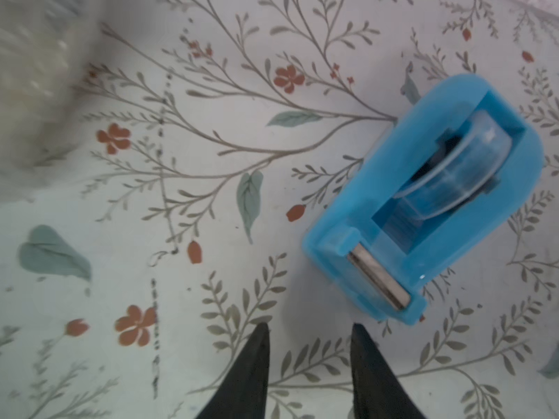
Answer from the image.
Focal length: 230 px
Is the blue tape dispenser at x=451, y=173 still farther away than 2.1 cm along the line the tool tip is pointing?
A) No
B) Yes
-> A) No
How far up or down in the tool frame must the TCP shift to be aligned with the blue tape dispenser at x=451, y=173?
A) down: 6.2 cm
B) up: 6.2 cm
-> B) up: 6.2 cm
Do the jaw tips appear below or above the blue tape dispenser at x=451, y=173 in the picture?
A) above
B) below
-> B) below
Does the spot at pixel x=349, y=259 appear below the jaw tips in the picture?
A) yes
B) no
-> B) no
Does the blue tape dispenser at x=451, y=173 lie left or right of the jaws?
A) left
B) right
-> B) right
